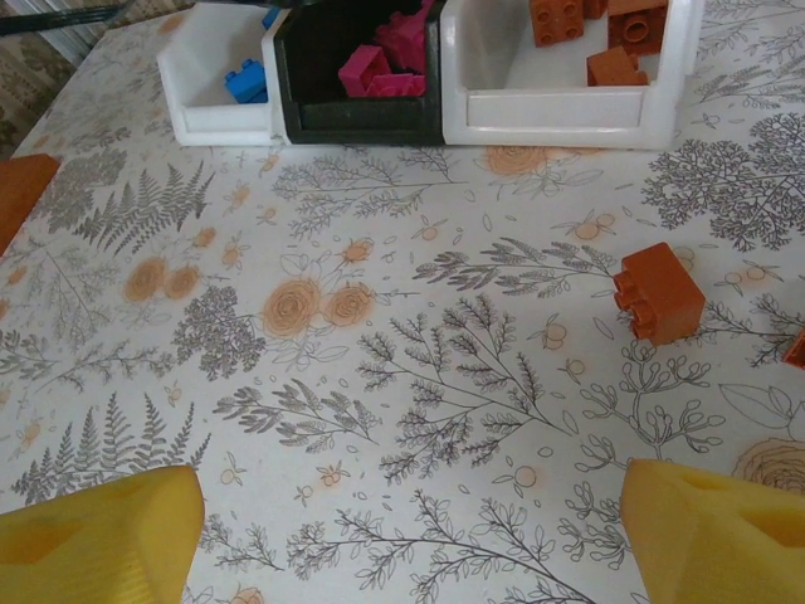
To centre the orange-brown lego at (663, 301) in a zoomed-in view, which direction should the image itself be dragged, left or right?
Left.
Turned a quarter turn counterclockwise, would the small orange-brown plastic brick at (610, 68) sit above the pink lego at (367, 63) in the picture?
Yes.
If the small orange-brown plastic brick at (610, 68) were in the middle of the frame, which direction, right or left, would the camera turn to put the pink lego at (367, 63) there instead?
Left.
To look directly at the blue plastic brick at (244, 84), should a person sharing the camera's viewpoint turn right or left?
Left.
Suppose scene points in front of the lens get negative z values. Which object's z is the minimum of the two, the pink lego at (367, 63) or the orange-brown lego at (663, 301)?
The pink lego.
Relative to the orange-brown lego at (663, 301), is a leftward gripper move in the camera view a move away from or toward it?
Away from.
